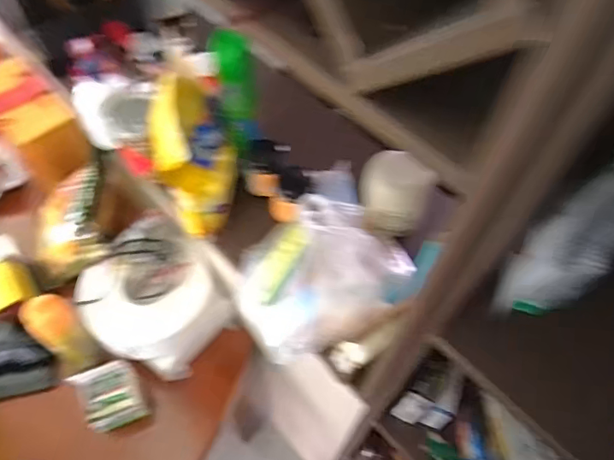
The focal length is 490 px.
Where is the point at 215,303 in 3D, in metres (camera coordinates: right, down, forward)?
(-0.169, 0.136, 0.908)

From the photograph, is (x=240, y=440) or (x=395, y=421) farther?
(x=240, y=440)

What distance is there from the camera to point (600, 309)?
0.62 m

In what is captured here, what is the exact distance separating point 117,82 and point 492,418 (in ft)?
2.69

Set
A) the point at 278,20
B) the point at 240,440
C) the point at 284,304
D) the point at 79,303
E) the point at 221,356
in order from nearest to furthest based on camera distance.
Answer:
the point at 278,20 → the point at 284,304 → the point at 79,303 → the point at 221,356 → the point at 240,440

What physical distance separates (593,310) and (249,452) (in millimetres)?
1205

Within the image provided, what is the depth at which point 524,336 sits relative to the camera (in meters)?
0.71

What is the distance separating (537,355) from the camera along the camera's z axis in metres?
0.69

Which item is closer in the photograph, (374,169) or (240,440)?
(374,169)

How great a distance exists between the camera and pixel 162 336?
0.90 metres

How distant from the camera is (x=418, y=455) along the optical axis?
79.2 centimetres

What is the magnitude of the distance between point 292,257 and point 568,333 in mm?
401

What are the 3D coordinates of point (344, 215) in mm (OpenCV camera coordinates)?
(55, -22, 728)

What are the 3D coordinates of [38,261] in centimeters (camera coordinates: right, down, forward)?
(-53.9, 6.3, 98.3)

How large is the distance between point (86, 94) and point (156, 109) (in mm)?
232

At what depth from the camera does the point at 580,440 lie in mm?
618

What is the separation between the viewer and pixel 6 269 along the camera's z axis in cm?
95.0

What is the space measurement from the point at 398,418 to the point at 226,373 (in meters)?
0.35

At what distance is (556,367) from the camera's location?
665mm

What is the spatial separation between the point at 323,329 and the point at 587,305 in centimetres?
35.3

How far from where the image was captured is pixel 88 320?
861mm

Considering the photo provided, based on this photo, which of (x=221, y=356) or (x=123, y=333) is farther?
(x=221, y=356)

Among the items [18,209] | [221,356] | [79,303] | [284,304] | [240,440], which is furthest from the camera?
[240,440]
